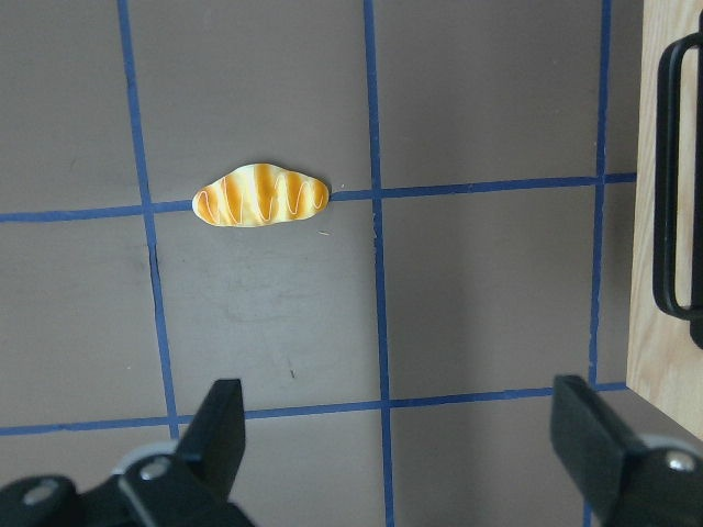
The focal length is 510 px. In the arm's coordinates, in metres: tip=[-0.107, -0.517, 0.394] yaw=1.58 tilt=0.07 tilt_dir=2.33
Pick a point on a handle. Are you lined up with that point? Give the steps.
Handle: pixel (670, 177)
Spot straight below the gripper: (361, 238)
Error right in the picture ≈ 0.187 m
Error up in the picture ≈ 0.061 m
Picture right, in the arm's axes = (cos(yaw), sin(yaw)) = (cos(1.58), sin(1.58)) = (-0.009, 1.000)
Picture up, in the arm's axes = (-sin(yaw), cos(yaw)) = (-1.000, -0.009)
Move = error right × picture right + error up × picture up = 0.187 × (-0.009, 1.000) + 0.061 × (-1.000, -0.009) = (-0.063, 0.186) m
Target = tip + move = (-0.107, -0.517) + (-0.063, 0.186) = (-0.170, -0.331) m
Distance to move = √((-0.063)² + 0.186²) = 0.196 m
Lined up (within 0.02 m)? 0.196 ≥ 0.02, so no
